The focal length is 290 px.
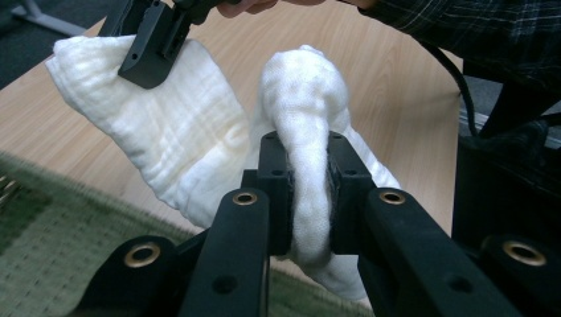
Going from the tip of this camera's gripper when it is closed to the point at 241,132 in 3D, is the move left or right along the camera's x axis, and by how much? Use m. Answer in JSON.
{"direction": "left", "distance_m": 0.032}

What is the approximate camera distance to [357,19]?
551 millimetres

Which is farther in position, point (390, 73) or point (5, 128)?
point (390, 73)

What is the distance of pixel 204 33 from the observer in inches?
19.29

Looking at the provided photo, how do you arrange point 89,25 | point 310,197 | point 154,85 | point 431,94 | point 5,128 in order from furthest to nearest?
point 89,25 → point 431,94 → point 5,128 → point 154,85 → point 310,197

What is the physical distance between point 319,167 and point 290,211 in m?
0.016

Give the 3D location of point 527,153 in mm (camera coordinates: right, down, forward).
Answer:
(363, -7, 419)

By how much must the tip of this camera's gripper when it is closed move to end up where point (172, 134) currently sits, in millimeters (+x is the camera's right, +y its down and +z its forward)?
(-67, -15, 39)

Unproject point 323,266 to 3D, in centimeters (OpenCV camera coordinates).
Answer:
(1.3, 3.4, 8.9)

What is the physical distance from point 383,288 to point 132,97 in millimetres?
137

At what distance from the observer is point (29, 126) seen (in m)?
0.357

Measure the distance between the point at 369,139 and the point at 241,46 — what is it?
0.262 m

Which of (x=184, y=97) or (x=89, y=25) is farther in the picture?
(x=89, y=25)

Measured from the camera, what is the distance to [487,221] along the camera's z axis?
38.9 cm

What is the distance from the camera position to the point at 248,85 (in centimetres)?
42.7

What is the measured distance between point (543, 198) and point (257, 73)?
421 mm

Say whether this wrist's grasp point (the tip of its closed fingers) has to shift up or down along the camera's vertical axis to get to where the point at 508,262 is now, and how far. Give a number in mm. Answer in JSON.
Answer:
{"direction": "down", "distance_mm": 18}

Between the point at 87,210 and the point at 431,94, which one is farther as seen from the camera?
the point at 431,94

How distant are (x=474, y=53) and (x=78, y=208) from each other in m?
0.419

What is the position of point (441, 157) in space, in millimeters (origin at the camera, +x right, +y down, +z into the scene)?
(210, -1, 374)

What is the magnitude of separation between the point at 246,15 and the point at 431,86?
34.9 cm

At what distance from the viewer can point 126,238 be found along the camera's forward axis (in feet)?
0.926

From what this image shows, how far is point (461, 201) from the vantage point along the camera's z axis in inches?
16.37

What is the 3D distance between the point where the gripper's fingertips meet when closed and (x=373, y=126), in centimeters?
31.3

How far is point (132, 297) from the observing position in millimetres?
46

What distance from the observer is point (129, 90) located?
139 mm

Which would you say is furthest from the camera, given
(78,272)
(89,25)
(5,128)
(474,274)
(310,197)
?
(89,25)
